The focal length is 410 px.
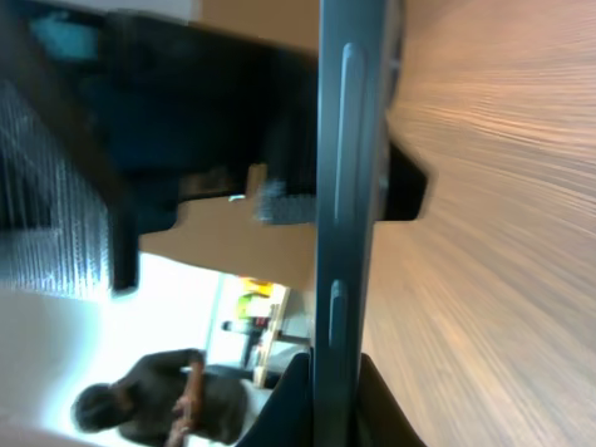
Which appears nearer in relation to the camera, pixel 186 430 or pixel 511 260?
pixel 511 260

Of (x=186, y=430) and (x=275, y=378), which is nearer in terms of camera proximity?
(x=186, y=430)

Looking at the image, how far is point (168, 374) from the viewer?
2036 millimetres

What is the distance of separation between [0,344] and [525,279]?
2810mm

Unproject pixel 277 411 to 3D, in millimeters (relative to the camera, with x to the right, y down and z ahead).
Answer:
(-3, 30, 66)

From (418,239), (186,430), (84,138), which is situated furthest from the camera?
(186,430)

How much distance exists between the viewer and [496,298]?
0.240 m

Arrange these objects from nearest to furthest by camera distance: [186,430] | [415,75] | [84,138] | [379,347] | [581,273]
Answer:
[84,138] → [581,273] → [379,347] → [415,75] → [186,430]

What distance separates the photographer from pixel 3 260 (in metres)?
0.078

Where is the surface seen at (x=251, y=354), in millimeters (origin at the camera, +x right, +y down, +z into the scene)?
(-249, 723, 2277)

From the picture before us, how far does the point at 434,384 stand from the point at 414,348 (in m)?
0.045

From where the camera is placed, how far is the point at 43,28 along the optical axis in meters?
0.115

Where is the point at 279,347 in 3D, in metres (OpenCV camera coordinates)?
(-0.091, 0.638, 2.120)

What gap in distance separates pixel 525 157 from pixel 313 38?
21.53 inches

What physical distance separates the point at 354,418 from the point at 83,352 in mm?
2669

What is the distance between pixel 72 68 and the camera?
0.122 meters

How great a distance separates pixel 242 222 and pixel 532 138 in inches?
24.97

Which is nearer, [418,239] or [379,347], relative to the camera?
[418,239]

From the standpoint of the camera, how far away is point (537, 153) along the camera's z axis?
230mm

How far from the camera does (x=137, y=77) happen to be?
0.124 metres

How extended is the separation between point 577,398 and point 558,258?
67 mm

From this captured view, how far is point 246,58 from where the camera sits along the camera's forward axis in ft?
0.468

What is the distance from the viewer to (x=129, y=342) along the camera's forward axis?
2368 millimetres
